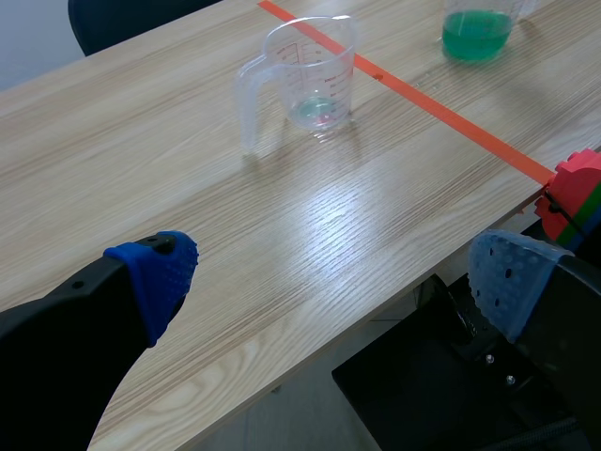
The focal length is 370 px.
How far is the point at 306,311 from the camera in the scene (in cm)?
28.4

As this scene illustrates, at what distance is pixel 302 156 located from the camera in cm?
38.2

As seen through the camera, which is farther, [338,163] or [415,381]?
[415,381]

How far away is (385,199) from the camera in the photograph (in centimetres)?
33.7

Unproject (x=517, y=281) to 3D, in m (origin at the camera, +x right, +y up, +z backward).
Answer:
(0.054, -0.012, -0.093)

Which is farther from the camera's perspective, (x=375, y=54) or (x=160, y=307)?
(x=375, y=54)

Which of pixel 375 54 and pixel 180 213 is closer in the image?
pixel 180 213

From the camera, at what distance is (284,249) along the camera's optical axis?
0.32 metres

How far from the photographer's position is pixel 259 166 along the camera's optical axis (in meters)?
0.38

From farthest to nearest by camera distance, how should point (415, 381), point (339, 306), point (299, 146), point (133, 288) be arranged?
point (415, 381) → point (299, 146) → point (339, 306) → point (133, 288)

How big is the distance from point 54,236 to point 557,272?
41.3 centimetres

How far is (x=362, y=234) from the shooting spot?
318 millimetres

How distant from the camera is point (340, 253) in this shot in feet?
1.02

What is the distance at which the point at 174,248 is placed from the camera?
0.10 m

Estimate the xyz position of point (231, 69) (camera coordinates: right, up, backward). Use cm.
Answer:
(-9.8, 22.1, -49.9)

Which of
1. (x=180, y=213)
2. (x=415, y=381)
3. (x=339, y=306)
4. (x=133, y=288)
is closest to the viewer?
(x=133, y=288)

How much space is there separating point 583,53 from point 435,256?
339 mm

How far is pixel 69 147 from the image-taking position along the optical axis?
445mm

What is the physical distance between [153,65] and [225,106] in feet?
0.57

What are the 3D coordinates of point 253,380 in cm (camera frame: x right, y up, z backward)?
(-3.6, -10.4, -26.0)

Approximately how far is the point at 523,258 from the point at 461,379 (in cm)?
42.0

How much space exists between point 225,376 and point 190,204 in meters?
0.17

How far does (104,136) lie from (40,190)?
0.313 feet
